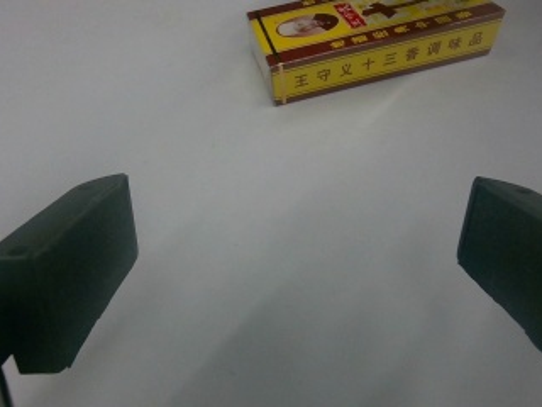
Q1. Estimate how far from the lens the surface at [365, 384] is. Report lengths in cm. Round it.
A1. Approx. 11 cm.

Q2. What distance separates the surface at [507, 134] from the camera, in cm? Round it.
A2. Approx. 16 cm.

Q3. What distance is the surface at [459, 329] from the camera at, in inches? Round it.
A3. Approx. 5 in.

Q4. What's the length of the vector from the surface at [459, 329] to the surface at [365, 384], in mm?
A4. Approx. 35 mm.

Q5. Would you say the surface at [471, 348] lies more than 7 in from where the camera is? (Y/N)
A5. N.

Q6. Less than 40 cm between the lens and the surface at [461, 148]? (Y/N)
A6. Y.

